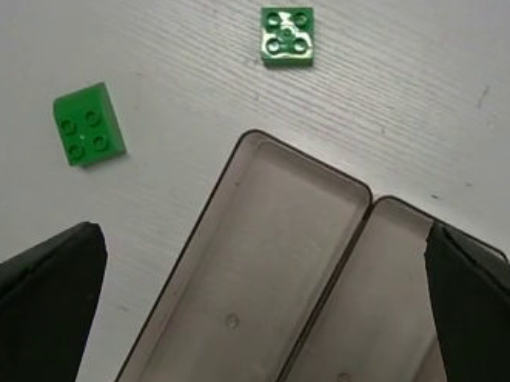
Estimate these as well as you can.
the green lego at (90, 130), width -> Looks like 3 cm.
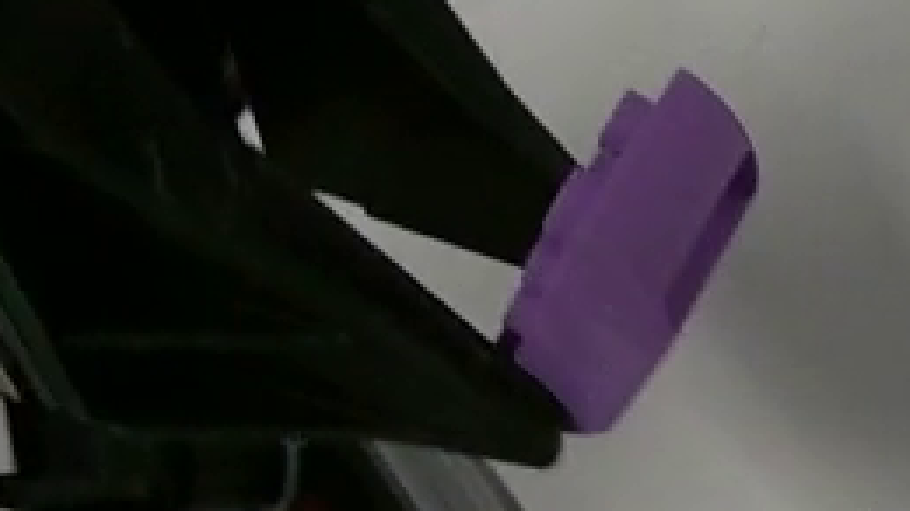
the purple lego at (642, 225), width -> Looks like 2 cm.
